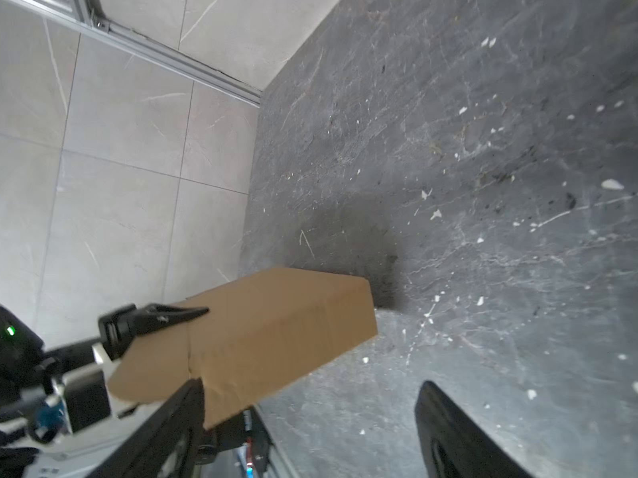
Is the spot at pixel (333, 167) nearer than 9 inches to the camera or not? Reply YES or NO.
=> NO
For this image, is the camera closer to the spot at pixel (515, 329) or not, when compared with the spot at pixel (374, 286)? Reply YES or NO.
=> YES
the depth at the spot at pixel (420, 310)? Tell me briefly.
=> Maybe 10.1 inches.
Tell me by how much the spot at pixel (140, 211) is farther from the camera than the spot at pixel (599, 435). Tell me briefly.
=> Roughly 21.1 inches.
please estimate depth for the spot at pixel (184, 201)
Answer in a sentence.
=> It's roughly 29.3 inches from the lens.
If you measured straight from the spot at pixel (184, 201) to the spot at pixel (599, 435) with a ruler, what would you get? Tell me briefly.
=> About 32.4 inches apart.
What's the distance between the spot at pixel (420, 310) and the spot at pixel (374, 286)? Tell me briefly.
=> Around 2.5 inches, point to point.
